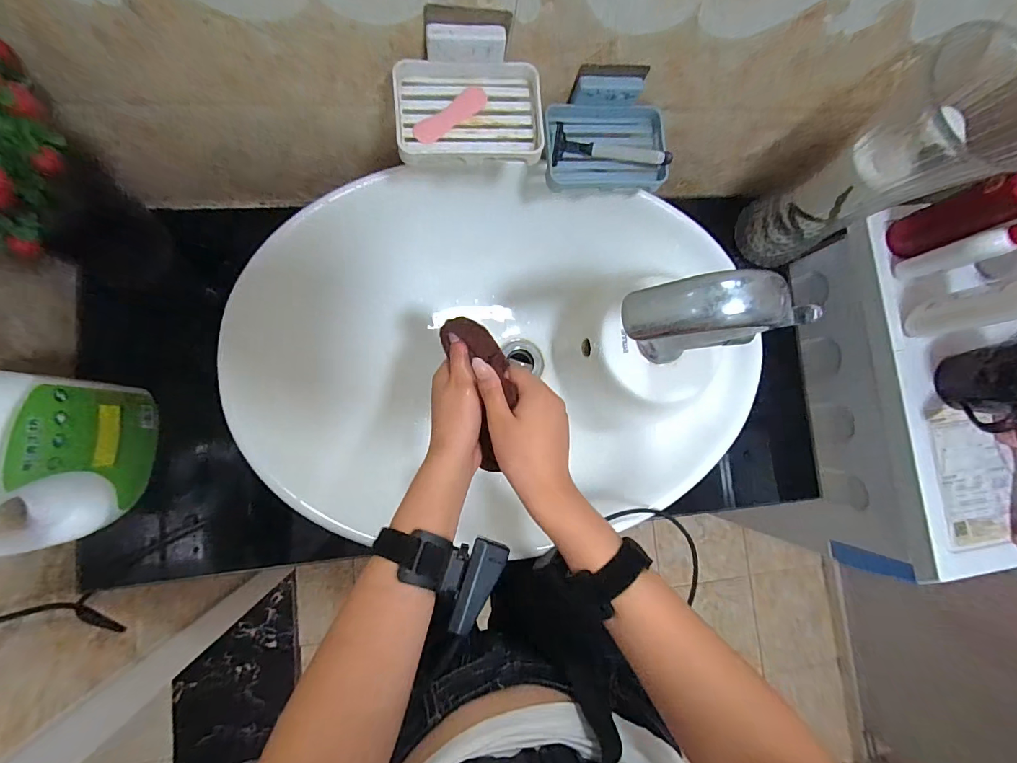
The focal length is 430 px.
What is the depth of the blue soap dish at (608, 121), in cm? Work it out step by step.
Edges: (545, 156), (672, 156)
Real span ≈ 12.9 cm
Span in pixels = 672 − 545 = 127 px
Distance = focal length × real span / span in pixels = 430 × 12.9 / 127 = 43.7 cm
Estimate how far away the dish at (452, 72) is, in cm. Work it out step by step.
Edges: (468, 8), (468, 163)
Real span ≈ 13.3 cm
Span in pixels = 163 − 8 = 155 px
Distance = focal length × real span / span in pixels = 430 × 13.3 / 155 = 36.9 cm
